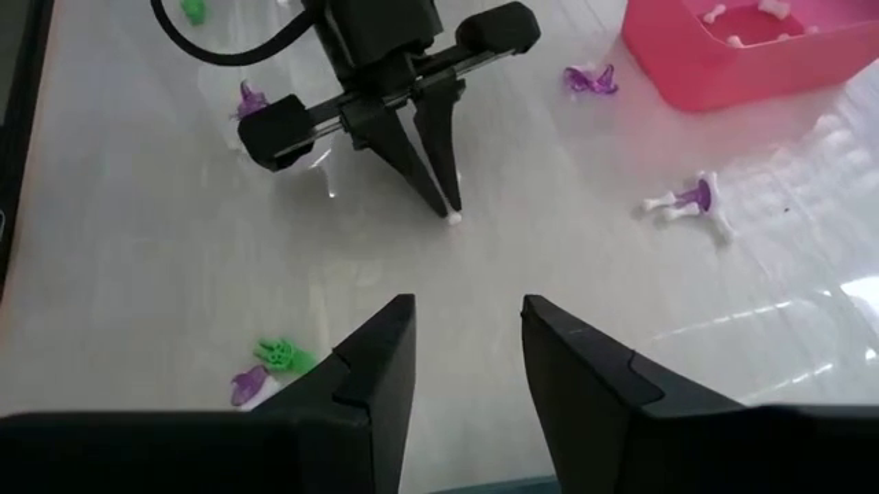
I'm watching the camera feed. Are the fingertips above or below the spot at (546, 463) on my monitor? Above
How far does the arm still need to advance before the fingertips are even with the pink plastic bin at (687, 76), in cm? 24.8 cm
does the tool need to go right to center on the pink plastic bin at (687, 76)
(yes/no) Yes
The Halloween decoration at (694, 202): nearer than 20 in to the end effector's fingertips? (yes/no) Yes
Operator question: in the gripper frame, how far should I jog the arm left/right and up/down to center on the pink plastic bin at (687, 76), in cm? 17.0 cm to the right, 5.6 cm up
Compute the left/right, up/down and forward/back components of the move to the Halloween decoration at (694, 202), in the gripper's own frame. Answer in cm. 16.3 cm to the right, 2.4 cm down, 19.7 cm forward
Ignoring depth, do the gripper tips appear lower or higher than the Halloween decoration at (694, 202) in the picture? Lower
